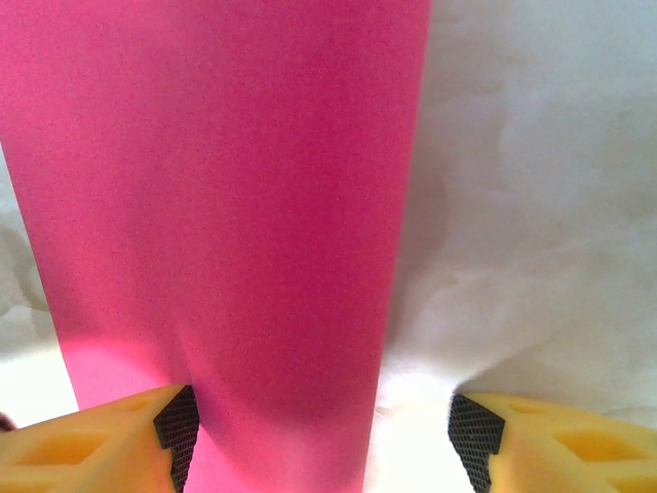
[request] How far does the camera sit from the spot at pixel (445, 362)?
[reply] About 85 millimeters.
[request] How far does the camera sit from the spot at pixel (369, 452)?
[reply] About 101 millimeters.
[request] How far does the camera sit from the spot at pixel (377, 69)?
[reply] About 63 millimeters.
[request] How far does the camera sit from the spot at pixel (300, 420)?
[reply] About 95 millimeters.
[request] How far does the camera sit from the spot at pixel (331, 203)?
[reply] About 73 millimeters.
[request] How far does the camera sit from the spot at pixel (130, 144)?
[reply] About 78 millimeters.
